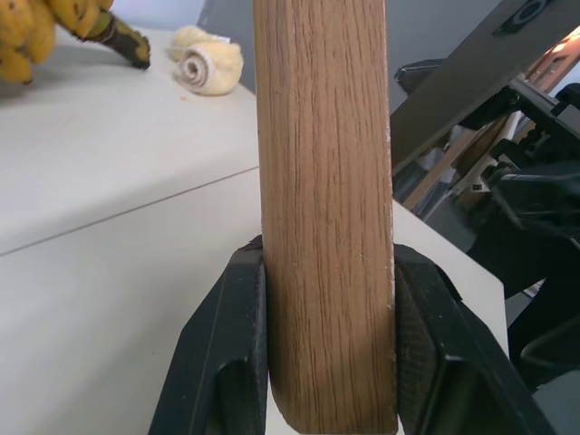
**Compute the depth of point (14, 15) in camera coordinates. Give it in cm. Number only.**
25.8

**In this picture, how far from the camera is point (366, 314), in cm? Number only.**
7.3

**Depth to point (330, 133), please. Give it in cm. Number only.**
7.6

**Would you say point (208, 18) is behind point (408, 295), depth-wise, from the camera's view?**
yep

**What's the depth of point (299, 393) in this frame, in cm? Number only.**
7.4

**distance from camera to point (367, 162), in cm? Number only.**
7.6

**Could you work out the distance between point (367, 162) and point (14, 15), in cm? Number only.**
31.6

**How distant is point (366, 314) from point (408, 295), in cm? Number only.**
0.9

